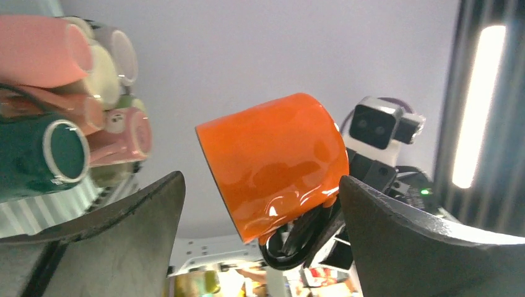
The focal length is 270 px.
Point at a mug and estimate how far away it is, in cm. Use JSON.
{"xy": [274, 150], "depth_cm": 16.2}
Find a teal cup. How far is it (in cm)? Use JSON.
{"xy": [44, 148], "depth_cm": 24.8}
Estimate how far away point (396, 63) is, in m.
0.717
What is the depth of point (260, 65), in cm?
67.0
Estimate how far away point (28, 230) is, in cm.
36.8
